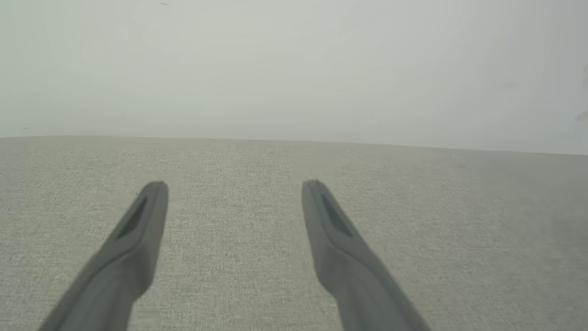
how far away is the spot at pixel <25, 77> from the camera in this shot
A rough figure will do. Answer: 54 cm
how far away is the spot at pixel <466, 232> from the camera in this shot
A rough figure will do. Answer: 35 cm
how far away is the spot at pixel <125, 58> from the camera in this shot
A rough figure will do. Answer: 56 cm
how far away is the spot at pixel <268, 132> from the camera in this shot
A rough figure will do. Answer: 67 cm
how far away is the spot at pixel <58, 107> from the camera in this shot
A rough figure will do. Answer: 58 cm
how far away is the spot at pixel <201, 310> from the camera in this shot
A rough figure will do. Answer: 23 cm
